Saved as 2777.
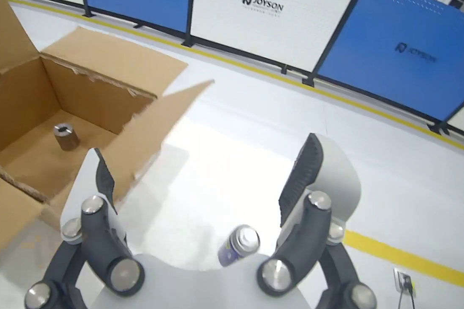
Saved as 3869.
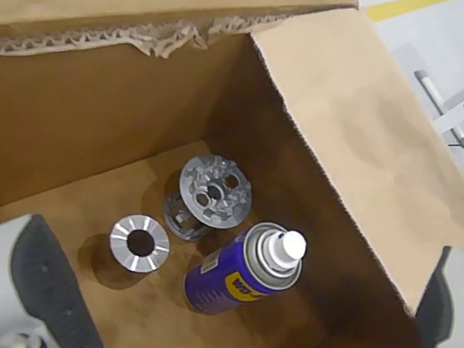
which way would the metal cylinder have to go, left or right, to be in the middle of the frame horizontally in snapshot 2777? right
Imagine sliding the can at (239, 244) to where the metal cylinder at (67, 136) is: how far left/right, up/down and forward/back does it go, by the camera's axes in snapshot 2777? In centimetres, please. 33.0cm left, 14.3cm up, 13.5cm forward
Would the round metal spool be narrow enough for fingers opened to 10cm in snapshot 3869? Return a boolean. true
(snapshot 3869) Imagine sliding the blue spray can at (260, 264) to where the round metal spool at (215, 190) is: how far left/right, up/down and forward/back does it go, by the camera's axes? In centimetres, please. 3.1cm left, 5.0cm up, 6.5cm forward
